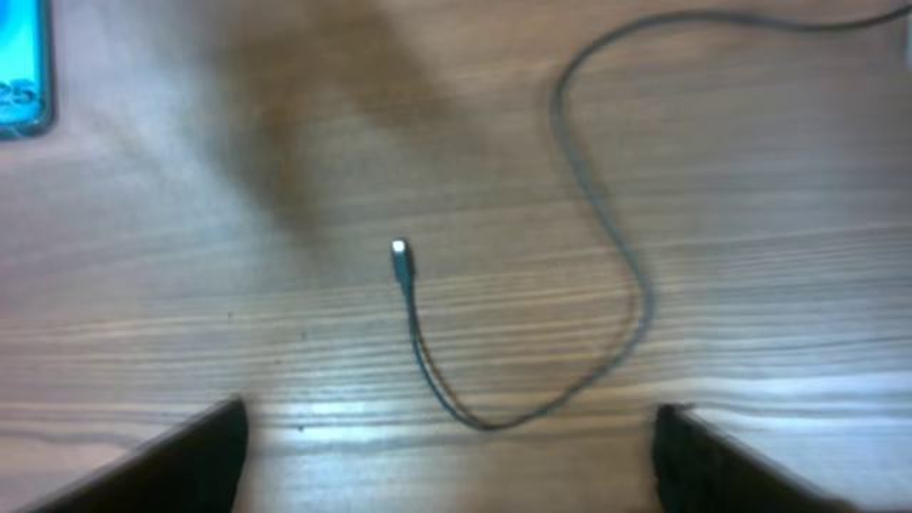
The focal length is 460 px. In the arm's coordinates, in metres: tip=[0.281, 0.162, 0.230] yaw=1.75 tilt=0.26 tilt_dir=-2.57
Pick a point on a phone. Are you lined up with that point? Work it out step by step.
Phone: pixel (26, 84)
Going straight down, the gripper lands at: (487, 240)
Error right in the picture ≈ -0.346 m
Error up in the picture ≈ 0.113 m
Picture right, in the arm's axes = (cos(yaw), sin(yaw)) = (cos(1.75), sin(1.75)) = (-0.178, 0.984)
Picture up, in the arm's axes = (-sin(yaw), cos(yaw)) = (-0.984, -0.178)
Move = error right × picture right + error up × picture up = -0.346 × (-0.178, 0.984) + 0.113 × (-0.984, -0.178) = (-0.050, -0.361) m
Goal = tip + move = (0.281, 0.162) + (-0.050, -0.361) = (0.231, -0.199) m
Distance to move = √((-0.050)² + (-0.361)²) = 0.364 m
Lined up (within 0.02 m)? 0.364 ≥ 0.02, so no
